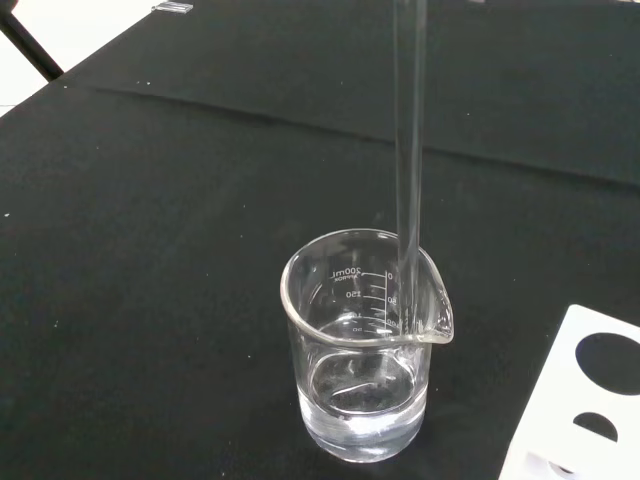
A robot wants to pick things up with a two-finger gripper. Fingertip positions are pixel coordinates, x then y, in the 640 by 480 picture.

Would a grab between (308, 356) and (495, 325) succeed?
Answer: No

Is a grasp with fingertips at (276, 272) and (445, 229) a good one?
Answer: No

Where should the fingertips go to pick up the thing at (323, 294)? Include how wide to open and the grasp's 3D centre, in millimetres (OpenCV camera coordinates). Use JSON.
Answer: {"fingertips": [[265, 326], [468, 322]], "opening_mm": 90, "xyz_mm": [19, 37, 271]}

